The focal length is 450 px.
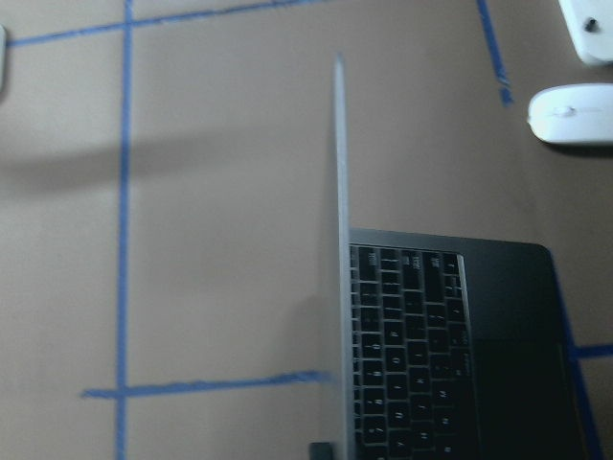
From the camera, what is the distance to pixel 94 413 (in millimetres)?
403

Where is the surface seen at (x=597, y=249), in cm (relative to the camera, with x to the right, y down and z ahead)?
(25.9, 1.5, 39.6)

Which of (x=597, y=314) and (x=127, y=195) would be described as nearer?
(x=597, y=314)

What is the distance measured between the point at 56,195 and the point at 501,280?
44.5 cm

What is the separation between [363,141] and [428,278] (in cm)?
15.1

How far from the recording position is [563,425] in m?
0.358

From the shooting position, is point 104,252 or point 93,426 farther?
point 104,252

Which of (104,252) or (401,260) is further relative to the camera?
(104,252)

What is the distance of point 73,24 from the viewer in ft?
1.716

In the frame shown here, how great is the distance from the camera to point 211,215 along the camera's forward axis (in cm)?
43.7

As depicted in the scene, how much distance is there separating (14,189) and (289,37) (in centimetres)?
33.6

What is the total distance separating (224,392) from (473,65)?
0.403 meters

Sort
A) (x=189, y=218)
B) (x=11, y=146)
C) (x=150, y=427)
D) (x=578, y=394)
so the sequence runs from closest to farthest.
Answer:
(x=578, y=394) < (x=150, y=427) < (x=189, y=218) < (x=11, y=146)

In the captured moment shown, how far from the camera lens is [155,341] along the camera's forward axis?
41.4 centimetres

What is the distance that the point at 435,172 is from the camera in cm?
43.1

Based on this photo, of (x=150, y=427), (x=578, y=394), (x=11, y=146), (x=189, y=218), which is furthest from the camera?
(x=11, y=146)

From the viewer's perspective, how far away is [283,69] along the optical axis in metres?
0.478

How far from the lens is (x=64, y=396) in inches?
16.12

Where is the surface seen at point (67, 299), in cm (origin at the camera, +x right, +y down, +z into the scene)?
(-23.2, 6.5, 43.2)

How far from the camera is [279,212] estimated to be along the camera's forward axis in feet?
1.428

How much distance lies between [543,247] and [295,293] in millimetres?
228

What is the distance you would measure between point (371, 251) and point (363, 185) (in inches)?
2.78

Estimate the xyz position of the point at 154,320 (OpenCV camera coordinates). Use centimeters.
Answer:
(-14.3, 8.3, 41.9)
